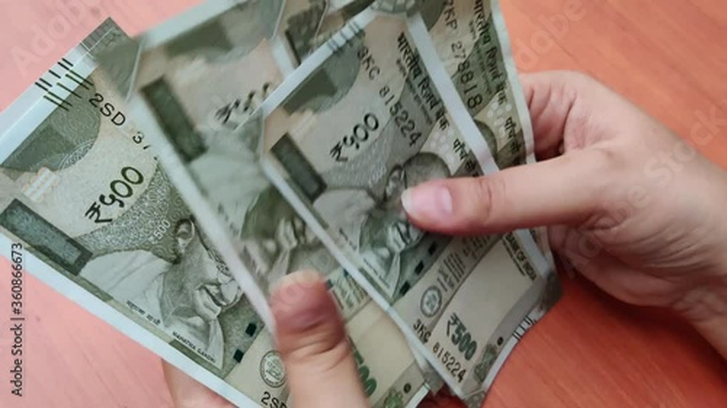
Operator: Would you say the green banknote at (365,174) sits under 0.8m away from the camera?
Robot: yes
Operator: distance from camera to point (663,240) (m)?
Robot: 0.372m
Operator: Along the viewing direction, how far away is point (396,29) (m)?
Robot: 0.345m
Operator: Distance of point (355,221) from the lens (m)?
Robot: 0.357m
